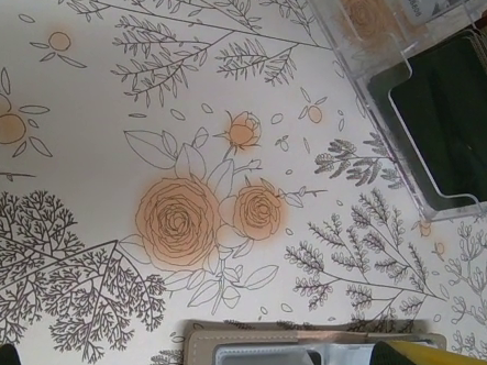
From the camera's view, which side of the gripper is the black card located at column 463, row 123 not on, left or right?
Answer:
left
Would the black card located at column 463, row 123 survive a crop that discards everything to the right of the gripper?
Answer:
no
